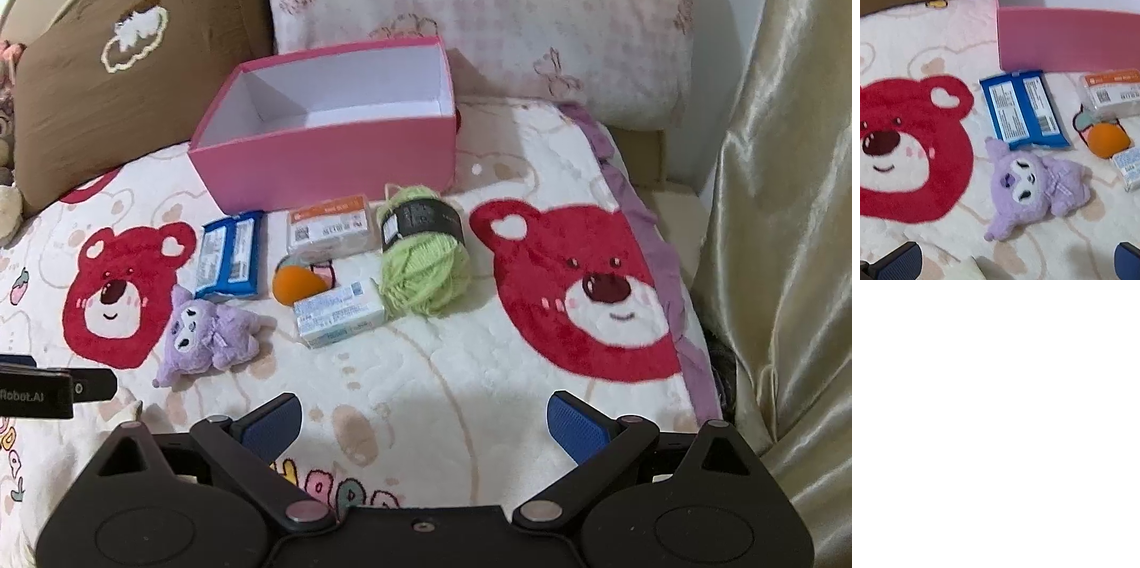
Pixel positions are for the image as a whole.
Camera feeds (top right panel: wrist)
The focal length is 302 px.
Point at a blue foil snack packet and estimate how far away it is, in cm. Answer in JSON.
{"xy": [1025, 109], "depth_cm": 35.5}
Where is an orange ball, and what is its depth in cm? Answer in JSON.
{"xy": [1107, 138], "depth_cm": 32.5}
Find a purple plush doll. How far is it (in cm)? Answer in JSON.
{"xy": [1033, 180], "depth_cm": 29.4}
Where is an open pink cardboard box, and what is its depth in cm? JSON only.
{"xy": [1097, 35], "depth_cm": 32.5}
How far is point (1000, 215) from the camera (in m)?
0.29
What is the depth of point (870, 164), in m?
0.34
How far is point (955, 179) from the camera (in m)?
0.33
